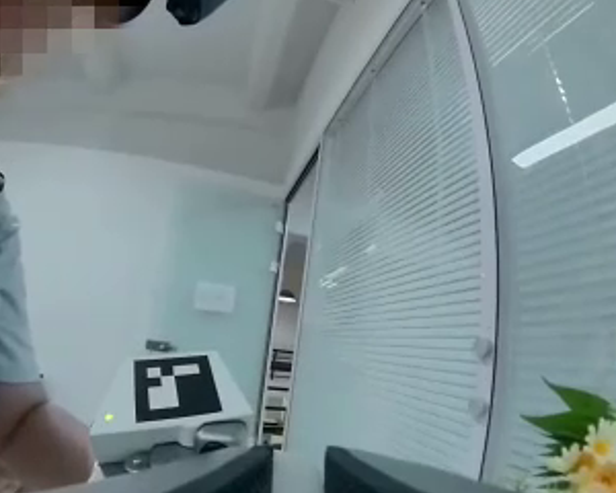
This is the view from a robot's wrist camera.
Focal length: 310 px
Prompt: I'd like the distance from the camera to the point at x=296, y=420. Roughly is fine.
Response: 4 feet

Prompt: Find the depth of the point at x=48, y=319. Roughly is fine.
Response: 6 feet

Prompt: the depth at the point at x=122, y=93? Roughly is fine.
Response: 8 feet

Prompt: What's the camera depth reading for the point at x=33, y=196? Roughly is fine.
Response: 7 feet

Prompt: At what distance from the camera does the point at x=319, y=257 appear? Roughly is fine.
Response: 5 feet

